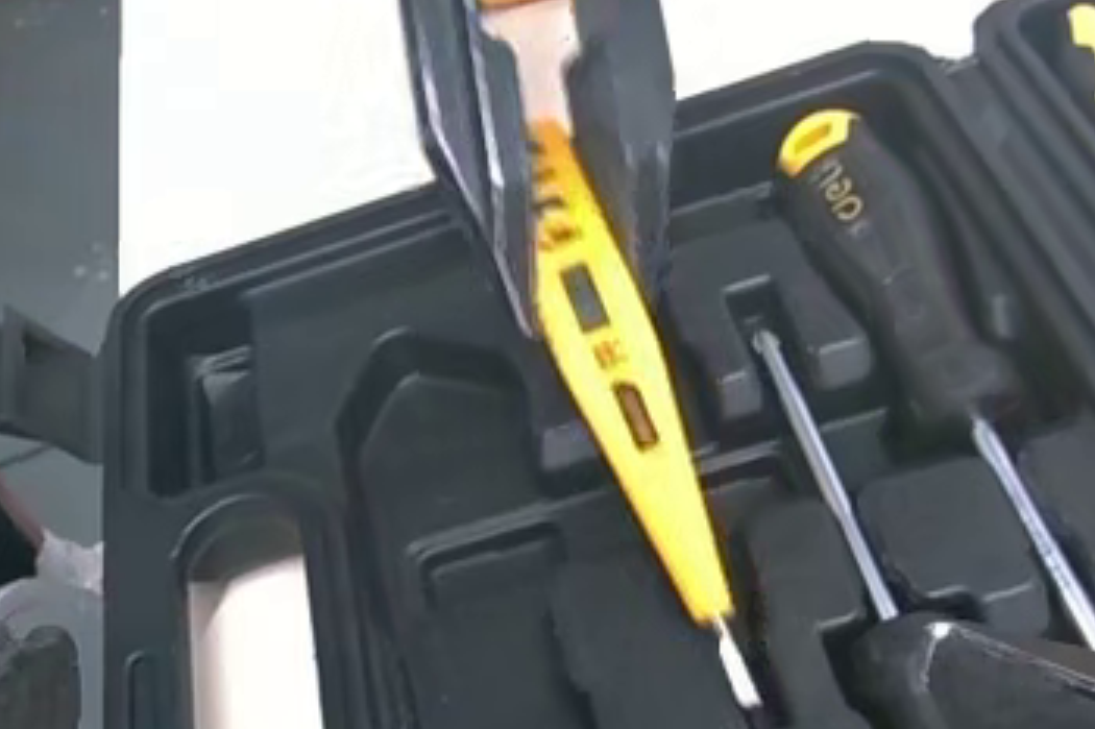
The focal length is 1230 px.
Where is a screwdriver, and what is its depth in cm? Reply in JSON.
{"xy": [861, 214], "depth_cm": 24.1}
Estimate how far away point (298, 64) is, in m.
0.36
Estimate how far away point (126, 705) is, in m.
0.22
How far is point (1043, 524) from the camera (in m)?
0.20
